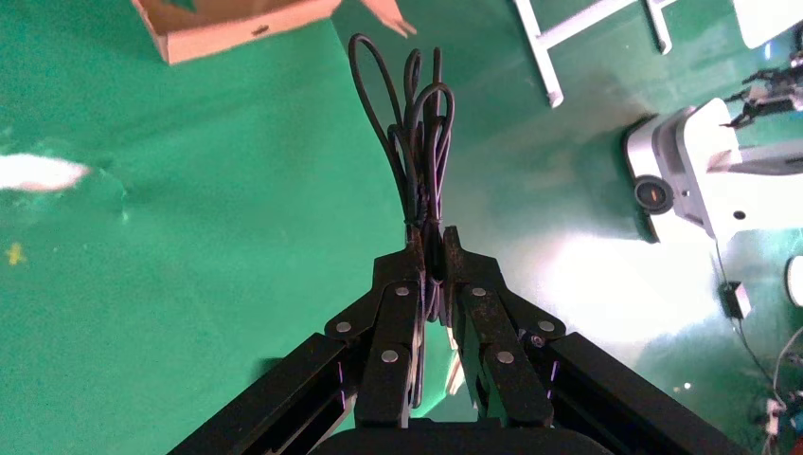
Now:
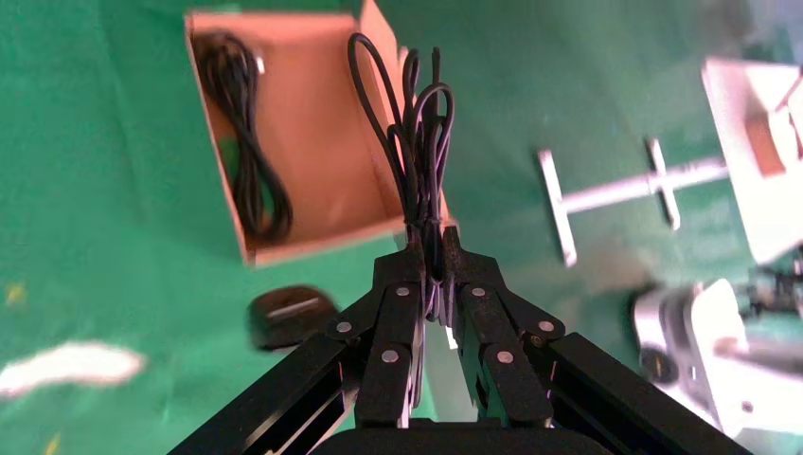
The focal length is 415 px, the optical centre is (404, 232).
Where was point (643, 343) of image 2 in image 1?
[638, 177]
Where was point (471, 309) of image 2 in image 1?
on the gripper
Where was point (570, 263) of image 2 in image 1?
[557, 105]
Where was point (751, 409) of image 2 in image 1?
[743, 217]
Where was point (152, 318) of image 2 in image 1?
[79, 122]
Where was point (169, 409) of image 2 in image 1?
[127, 209]
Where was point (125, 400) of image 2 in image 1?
[76, 206]
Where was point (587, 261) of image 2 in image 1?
[574, 100]
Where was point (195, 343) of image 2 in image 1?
[136, 146]
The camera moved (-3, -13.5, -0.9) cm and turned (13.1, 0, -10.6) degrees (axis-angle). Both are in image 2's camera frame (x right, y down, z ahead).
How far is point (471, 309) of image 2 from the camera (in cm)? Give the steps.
In image 1: it moves with the camera, so can't triangulate
Depth by eye ≈ 10.6 cm
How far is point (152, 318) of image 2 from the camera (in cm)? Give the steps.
In image 1: (79, 122)
Lens distortion: small
Without the rotation = (79, 122) rotated by (-13.1, 0, 10.6) degrees = (111, 164)
Shift in y = 164 - 318 = -154 px
Pixels from centre = 164 - 232 = -68 px
Depth = (focal length · move down - pixels from centre · move ahead) / shift = (415 · (-13.5) - (-68) · (-0.9)) / (-154) = (-5602.5 - 61.2) / (-154) = -5663.7 / (-154) = 36.8 cm
